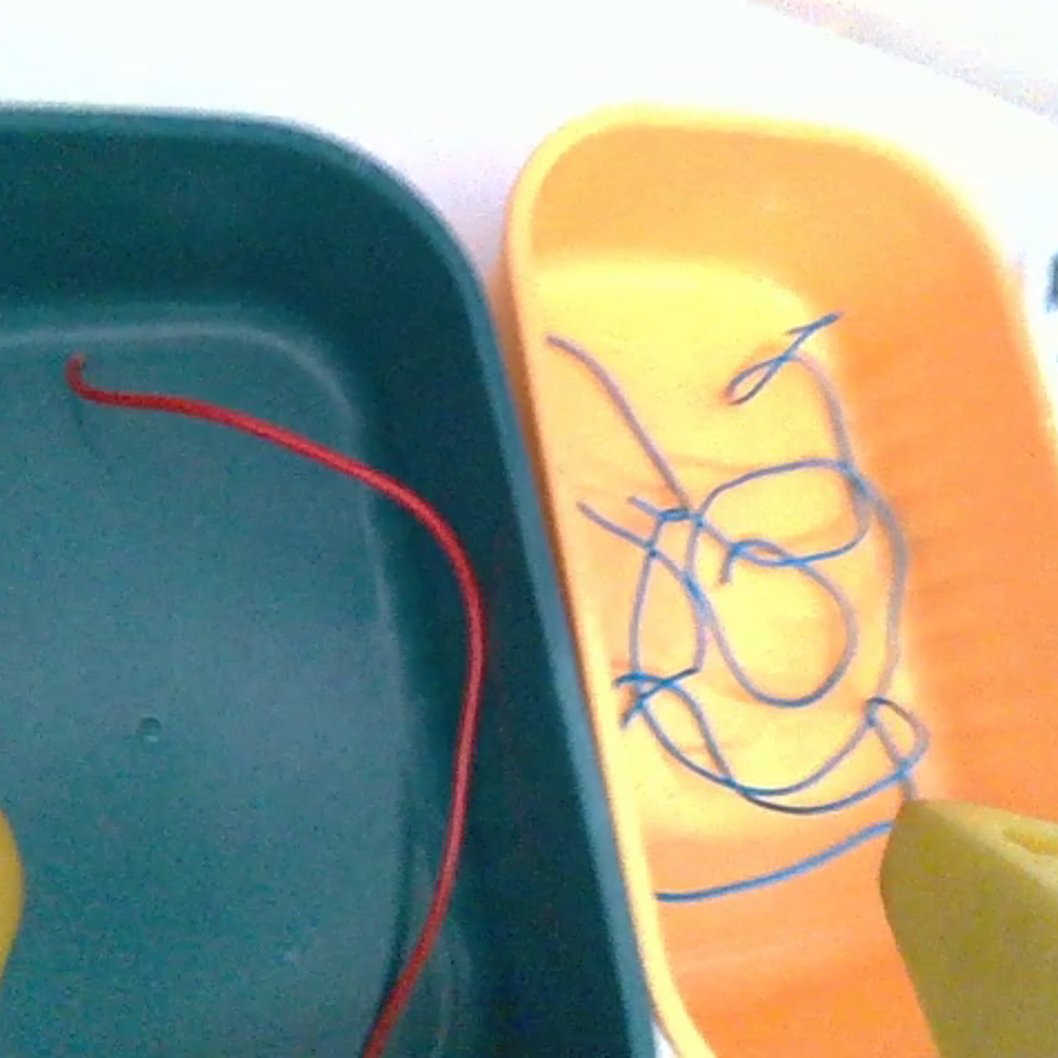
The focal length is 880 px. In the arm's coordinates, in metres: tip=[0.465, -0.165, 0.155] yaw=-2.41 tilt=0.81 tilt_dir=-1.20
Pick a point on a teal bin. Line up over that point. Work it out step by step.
Teal bin: at (150, 634)
Spot straight below the gripper: (261, 818)
Offset right in the picture ≈ -0.029 m
Offset up in the picture ≈ 0.044 m
Picture right, in the arm's axes = (cos(yaw), sin(yaw)) = (cos(-2.41), sin(-2.41)) = (-0.744, -0.668)
Picture up, in the arm's axes = (-sin(yaw), cos(yaw)) = (0.668, -0.744)
Move = offset right × picture right + offset up × picture up = -0.029 × (-0.744, -0.668) + 0.044 × (0.668, -0.744) = (0.051, -0.013) m
Target = tip + move = (0.465, -0.165) + (0.051, -0.013) = (0.516, -0.178) m
Distance to move = √(0.051² + (-0.013)²) = 0.053 m
Already lined up (within 0.02 m)? 0.053 ≥ 0.02, so no
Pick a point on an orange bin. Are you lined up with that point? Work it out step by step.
Orange bin: at (672, 236)
Spot straight below the gripper: (261, 818)
Offset right in the picture ≈ 0.117 m
Offset up in the picture ≈ 0.172 m
Picture right, in the arm's axes = (cos(yaw), sin(yaw)) = (cos(-2.41), sin(-2.41)) = (-0.744, -0.668)
Picture up, in the arm's axes = (-sin(yaw), cos(yaw)) = (0.668, -0.744)
Move = offset right × picture right + offset up × picture up = 0.117 × (-0.744, -0.668) + 0.172 × (0.668, -0.744) = (0.028, -0.206) m
Target = tip + move = (0.465, -0.165) + (0.028, -0.206) = (0.493, -0.371) m
Distance to move = √(0.028² + (-0.206)²) = 0.208 m
Lined up (within 0.02 m)? 0.208 ≥ 0.02, so no
